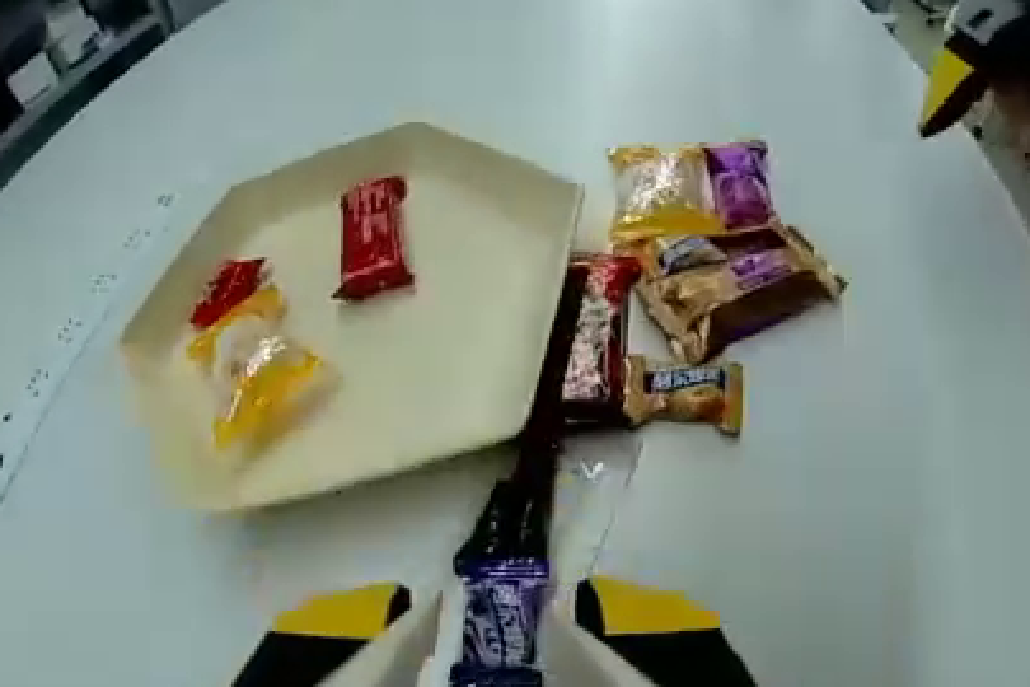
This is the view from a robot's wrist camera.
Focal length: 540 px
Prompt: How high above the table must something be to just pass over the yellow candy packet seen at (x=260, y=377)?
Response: 2.5 centimetres.

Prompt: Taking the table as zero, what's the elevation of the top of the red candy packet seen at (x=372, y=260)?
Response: 2.0 centimetres.

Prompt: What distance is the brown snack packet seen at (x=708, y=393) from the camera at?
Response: 17.2 centimetres.

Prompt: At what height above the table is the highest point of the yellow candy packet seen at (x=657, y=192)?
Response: 1.7 centimetres.

